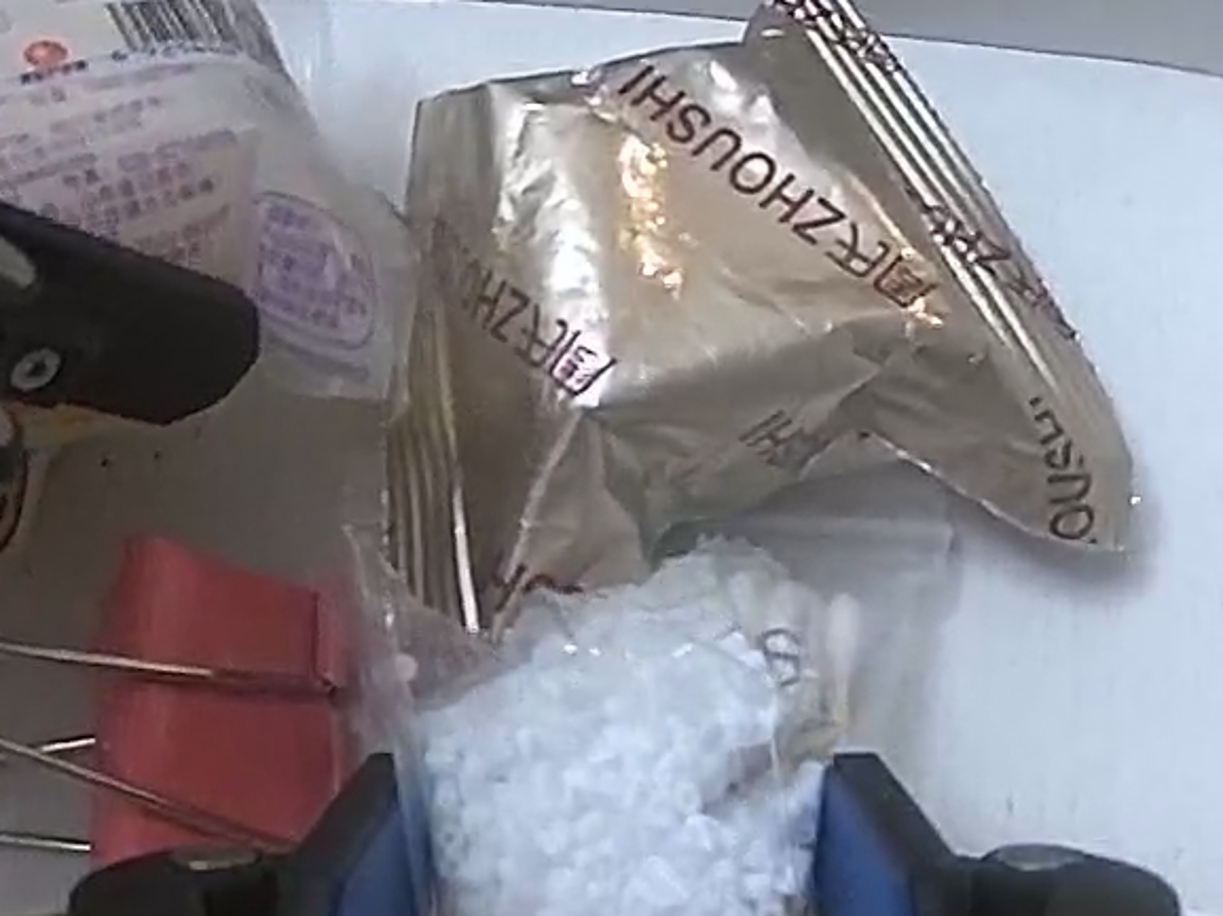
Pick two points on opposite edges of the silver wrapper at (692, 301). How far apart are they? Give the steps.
Actual size ≈ 7.7 cm
Opposite edges: (416, 333), (1027, 263)
Size in the image = √((1027 − 416)² + (333 − 263)²) = 615 px
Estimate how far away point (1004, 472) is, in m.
0.189
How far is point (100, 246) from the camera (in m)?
0.142
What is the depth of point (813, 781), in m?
0.136
